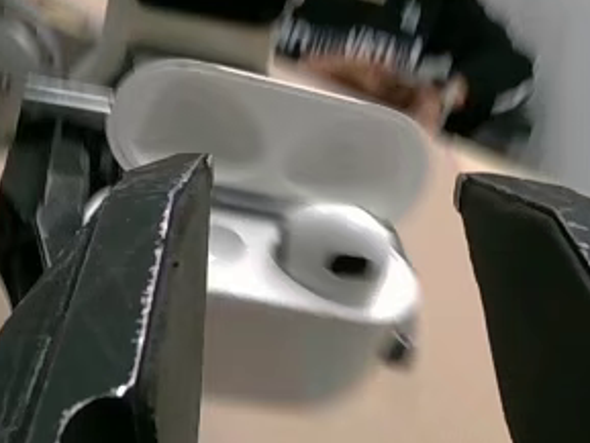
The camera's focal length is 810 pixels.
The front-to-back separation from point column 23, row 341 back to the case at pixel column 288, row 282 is eight centimetres.
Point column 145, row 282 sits seven centimetres from the camera.
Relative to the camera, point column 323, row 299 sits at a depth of fourteen centimetres.
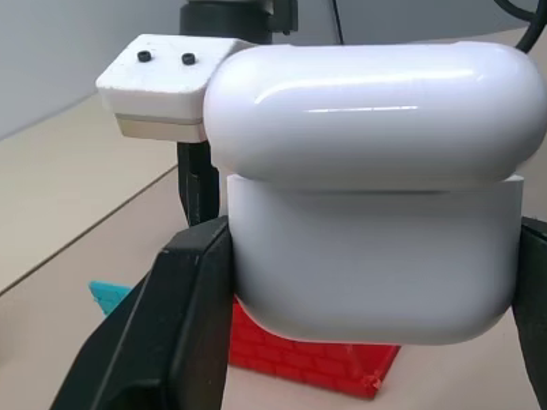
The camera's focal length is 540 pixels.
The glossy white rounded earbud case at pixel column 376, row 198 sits eight centimetres from the camera.
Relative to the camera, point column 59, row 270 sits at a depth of thirty-seven centimetres.
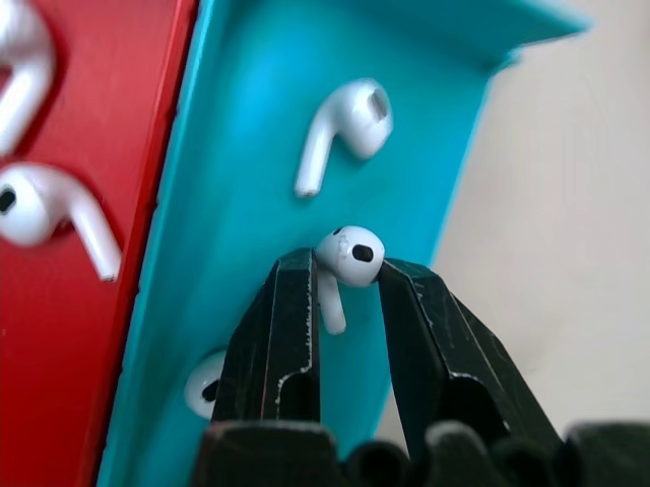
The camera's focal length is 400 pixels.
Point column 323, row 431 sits five centimetres from the camera.
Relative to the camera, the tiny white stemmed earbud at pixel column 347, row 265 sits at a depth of nine centimetres.
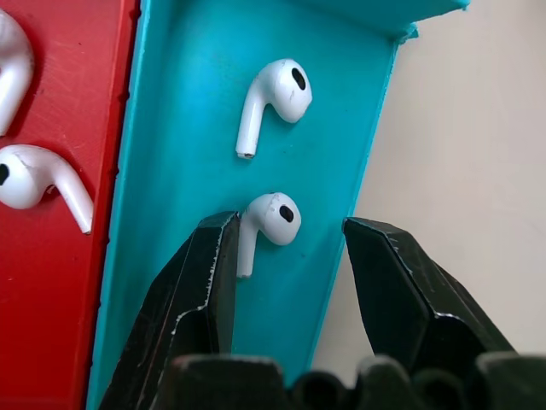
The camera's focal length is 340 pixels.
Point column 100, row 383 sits nine centimetres from the camera.
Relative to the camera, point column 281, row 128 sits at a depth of ten centimetres.
